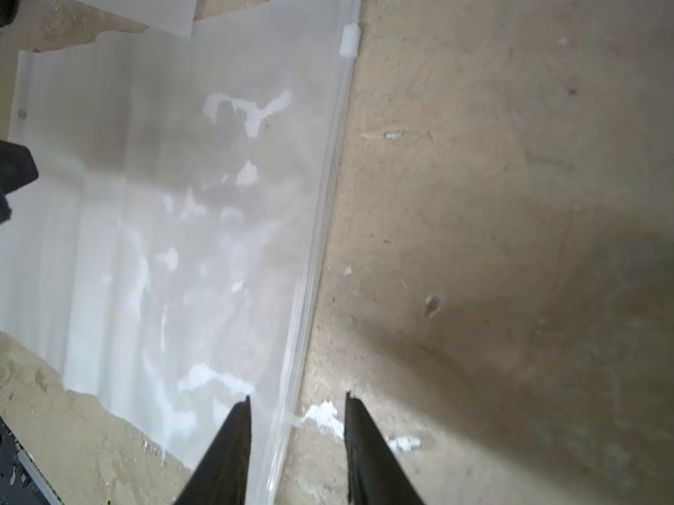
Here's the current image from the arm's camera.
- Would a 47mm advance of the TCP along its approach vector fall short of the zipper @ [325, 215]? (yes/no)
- yes
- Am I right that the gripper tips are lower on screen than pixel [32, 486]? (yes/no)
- no
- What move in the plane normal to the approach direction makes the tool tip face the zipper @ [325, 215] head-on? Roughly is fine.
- right by 14mm, up by 38mm
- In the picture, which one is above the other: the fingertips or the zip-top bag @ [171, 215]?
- the zip-top bag @ [171, 215]
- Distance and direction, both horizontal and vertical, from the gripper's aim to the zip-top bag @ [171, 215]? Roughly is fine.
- left by 81mm, up by 21mm
